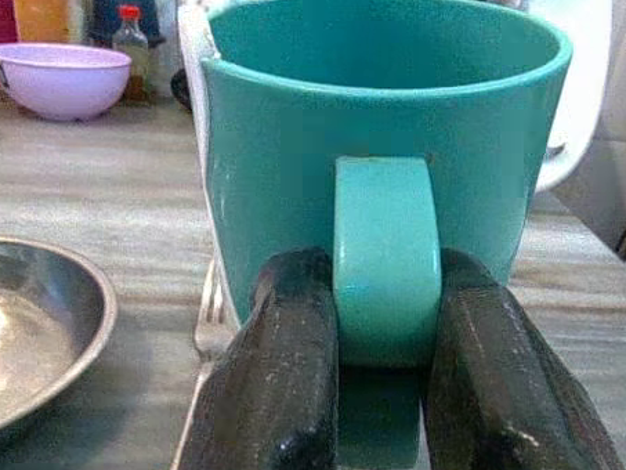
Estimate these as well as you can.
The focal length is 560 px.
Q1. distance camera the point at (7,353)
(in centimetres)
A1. 23.9cm

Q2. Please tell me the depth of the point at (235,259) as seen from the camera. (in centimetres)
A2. 12.4cm

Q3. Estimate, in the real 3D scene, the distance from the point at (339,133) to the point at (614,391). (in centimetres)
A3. 24.9cm

